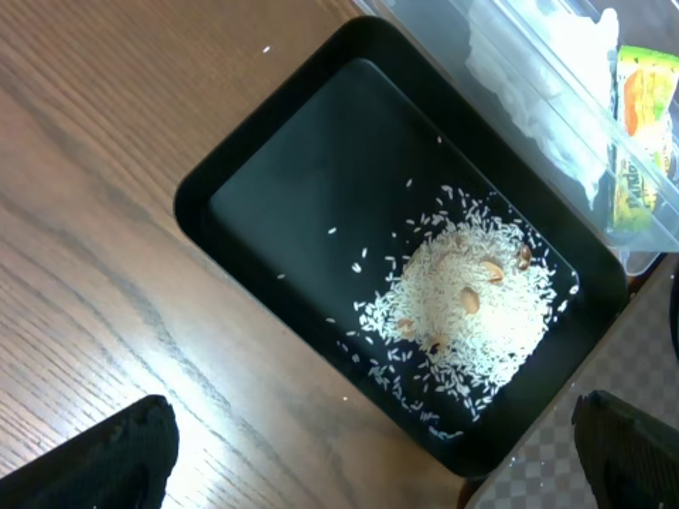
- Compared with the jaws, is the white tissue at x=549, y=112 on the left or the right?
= right
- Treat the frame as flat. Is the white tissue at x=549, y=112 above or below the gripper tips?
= above
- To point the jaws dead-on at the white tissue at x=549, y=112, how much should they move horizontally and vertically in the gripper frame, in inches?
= 4.7 right, 0.9 up
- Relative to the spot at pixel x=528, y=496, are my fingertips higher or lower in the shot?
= higher
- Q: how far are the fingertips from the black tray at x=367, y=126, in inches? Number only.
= 10.6
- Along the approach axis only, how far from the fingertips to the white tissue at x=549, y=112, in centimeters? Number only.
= 25.0
